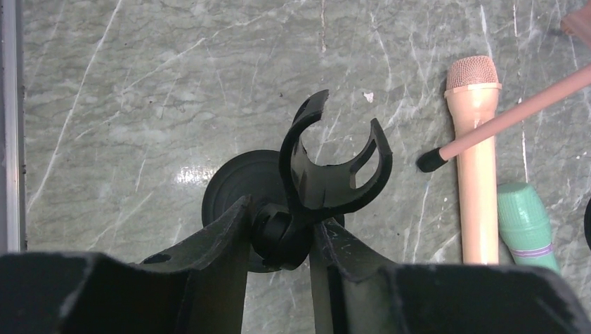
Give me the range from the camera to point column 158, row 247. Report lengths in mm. 280 mm
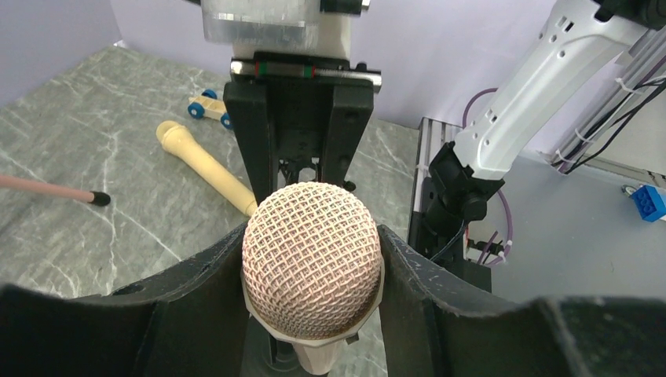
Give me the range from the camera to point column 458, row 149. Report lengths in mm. 423 mm
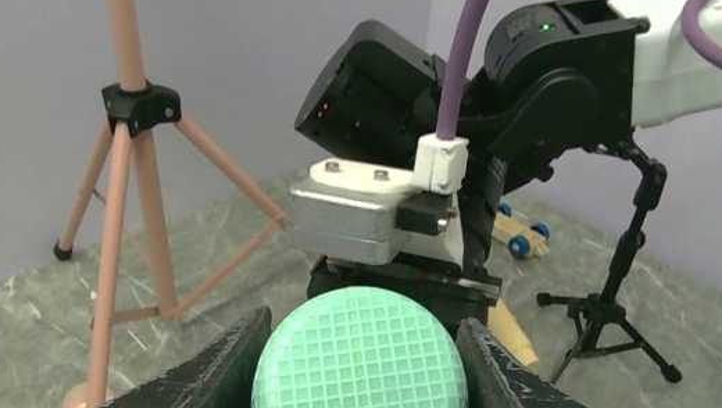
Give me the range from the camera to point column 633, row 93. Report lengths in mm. 283 mm
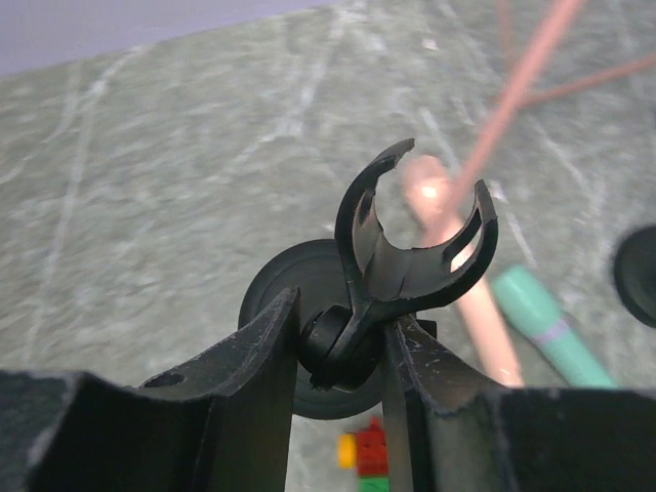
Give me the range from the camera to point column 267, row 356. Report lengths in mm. 87 mm
